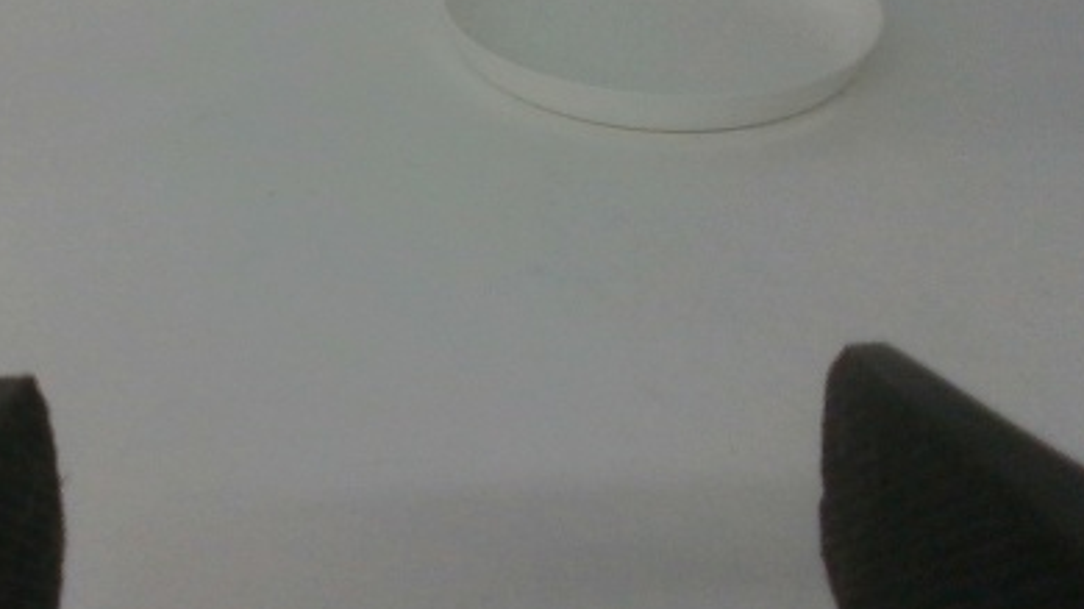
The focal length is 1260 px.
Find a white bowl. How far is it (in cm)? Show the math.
Pixel: (654, 26)
Endpoints: (454, 25), (879, 25)
Size in pixels = 879 - 454 = 425 px
True size ≈ 17.9 cm
Distance = focal length × true size / size in pixels = 1260 × 17.9 / 425 = 53.1 cm
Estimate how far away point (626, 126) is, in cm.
48.4
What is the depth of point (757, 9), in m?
0.571
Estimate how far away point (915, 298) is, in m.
0.392
